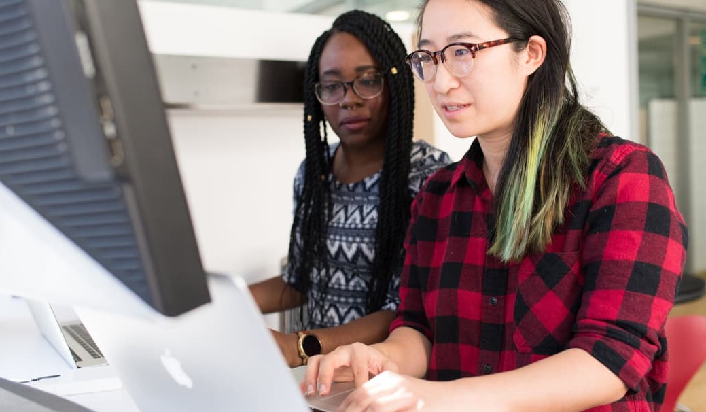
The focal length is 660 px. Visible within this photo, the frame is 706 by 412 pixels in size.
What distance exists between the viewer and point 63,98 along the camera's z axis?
1.14ft

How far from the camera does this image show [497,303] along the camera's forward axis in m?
1.05

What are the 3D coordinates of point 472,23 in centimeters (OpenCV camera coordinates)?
(18, -28, 100)

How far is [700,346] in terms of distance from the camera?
52.9 inches

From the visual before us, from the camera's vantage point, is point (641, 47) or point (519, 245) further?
point (641, 47)

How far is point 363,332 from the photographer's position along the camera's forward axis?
4.28 feet

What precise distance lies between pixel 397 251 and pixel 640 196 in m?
0.67

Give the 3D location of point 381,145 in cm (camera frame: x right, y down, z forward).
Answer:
(7, -15, 161)

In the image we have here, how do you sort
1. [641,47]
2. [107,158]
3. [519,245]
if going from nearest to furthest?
[107,158]
[519,245]
[641,47]

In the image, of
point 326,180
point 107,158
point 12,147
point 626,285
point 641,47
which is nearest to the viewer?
point 107,158

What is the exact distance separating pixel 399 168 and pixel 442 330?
1.61ft

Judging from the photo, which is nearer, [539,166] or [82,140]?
[82,140]

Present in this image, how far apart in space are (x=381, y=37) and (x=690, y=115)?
10.0ft

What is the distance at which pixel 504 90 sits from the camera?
3.34ft

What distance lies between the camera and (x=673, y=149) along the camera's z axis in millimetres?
3922

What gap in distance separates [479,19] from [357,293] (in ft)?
2.41

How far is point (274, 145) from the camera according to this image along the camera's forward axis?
215cm

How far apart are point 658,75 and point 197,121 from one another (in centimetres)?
290

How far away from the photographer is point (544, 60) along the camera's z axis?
1046 millimetres

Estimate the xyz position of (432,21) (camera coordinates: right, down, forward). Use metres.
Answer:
(0.12, -0.29, 1.04)

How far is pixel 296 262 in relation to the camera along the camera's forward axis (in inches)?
65.9

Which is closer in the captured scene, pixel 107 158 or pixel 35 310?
pixel 107 158

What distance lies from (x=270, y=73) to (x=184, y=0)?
0.55 meters
